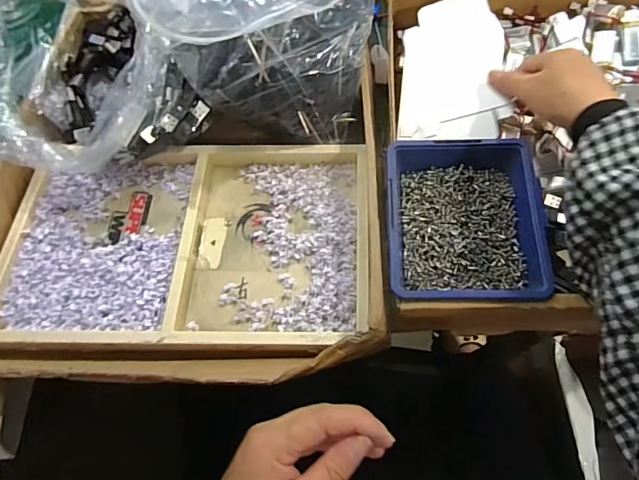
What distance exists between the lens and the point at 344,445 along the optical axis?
0.256m

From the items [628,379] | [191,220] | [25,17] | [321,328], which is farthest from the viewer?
[25,17]

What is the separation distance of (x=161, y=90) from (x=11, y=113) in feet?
0.443

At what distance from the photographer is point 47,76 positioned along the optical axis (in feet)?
1.512

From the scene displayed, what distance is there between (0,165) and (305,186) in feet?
0.895

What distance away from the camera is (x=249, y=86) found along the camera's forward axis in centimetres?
38.8

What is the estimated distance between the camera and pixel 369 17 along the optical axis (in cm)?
39.5

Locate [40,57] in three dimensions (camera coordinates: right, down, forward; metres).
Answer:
(-0.283, -0.187, 0.460)

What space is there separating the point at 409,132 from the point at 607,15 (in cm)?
25.1

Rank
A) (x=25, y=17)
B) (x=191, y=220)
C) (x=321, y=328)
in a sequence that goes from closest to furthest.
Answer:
(x=321, y=328) → (x=191, y=220) → (x=25, y=17)

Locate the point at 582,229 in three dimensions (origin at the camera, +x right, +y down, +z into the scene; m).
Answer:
(0.182, -0.007, 0.283)

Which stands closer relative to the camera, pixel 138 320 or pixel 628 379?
pixel 628 379

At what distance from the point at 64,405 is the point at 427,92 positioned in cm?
62.5

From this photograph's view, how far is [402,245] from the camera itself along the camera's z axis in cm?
35.7

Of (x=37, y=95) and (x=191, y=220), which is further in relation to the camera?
(x=37, y=95)

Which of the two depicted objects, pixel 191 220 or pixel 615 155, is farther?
pixel 191 220

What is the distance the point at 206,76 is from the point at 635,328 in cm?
36.5

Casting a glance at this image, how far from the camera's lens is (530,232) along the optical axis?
0.335 m

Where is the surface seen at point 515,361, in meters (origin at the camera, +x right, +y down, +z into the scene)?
(0.390, 0.240, 0.829)

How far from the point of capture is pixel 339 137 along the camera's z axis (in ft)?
1.408

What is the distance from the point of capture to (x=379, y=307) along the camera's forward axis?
1.069ft

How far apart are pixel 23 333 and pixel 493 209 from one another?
1.345 feet

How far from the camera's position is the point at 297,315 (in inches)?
14.54
